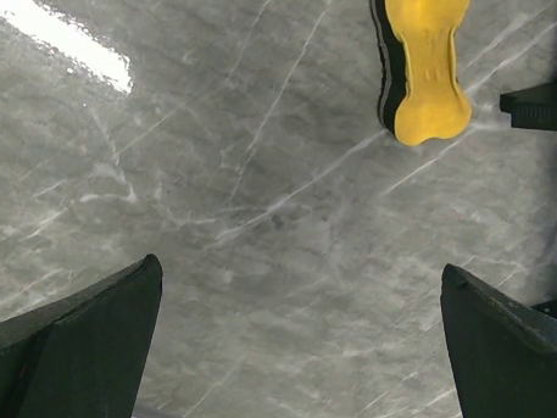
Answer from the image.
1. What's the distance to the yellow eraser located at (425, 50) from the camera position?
19.4cm.
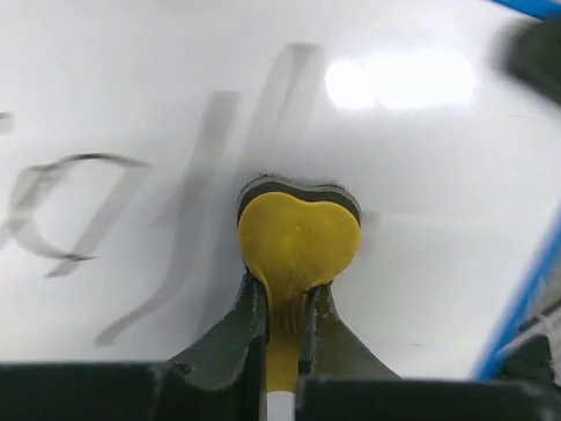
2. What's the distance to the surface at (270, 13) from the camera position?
12.7cm.
